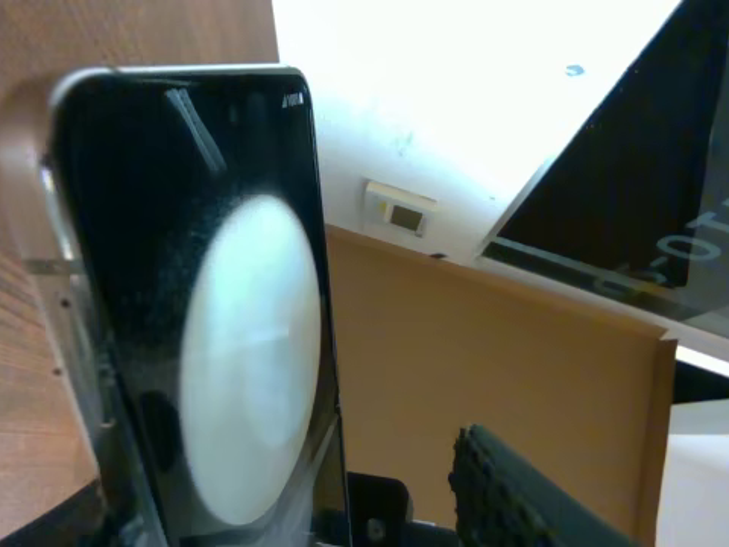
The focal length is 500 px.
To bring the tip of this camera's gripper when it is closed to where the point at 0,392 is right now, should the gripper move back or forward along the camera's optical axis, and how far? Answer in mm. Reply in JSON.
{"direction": "forward", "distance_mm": 227}

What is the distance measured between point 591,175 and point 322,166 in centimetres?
41.6

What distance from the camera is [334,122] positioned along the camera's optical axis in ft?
2.361

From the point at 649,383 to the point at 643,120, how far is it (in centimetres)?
66.9

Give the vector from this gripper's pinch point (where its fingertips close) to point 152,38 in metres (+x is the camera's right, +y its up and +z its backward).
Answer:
(-0.153, 0.210, -0.265)

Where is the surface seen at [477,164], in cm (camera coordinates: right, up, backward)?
(16.0, 15.4, -71.0)

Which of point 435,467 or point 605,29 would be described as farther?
point 435,467

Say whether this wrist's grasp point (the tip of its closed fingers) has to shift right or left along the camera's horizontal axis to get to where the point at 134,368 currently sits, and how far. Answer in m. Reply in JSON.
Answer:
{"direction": "left", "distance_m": 0.021}

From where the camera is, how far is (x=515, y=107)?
0.586 meters

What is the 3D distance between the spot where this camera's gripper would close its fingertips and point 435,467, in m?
0.871

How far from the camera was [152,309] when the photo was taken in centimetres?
6.0

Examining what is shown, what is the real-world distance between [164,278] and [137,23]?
354 millimetres

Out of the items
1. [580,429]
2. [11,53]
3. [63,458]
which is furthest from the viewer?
[580,429]

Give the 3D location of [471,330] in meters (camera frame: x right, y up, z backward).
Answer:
(0.215, -0.115, -1.009)

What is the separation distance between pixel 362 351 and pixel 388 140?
0.428 m

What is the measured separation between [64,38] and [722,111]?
58.7cm

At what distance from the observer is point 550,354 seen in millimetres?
1010

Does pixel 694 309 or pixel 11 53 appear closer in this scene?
pixel 11 53

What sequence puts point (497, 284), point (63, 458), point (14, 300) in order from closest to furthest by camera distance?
point (14, 300) → point (63, 458) → point (497, 284)

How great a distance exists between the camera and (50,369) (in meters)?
0.369

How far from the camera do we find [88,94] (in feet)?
0.160

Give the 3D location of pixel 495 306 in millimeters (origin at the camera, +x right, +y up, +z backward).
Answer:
(270, -68, -1037)

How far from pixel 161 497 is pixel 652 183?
71.3 centimetres

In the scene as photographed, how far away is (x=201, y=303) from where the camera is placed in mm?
71

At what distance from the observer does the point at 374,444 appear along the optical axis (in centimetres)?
90.3

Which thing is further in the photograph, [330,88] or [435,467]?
[435,467]

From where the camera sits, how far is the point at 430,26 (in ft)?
1.690
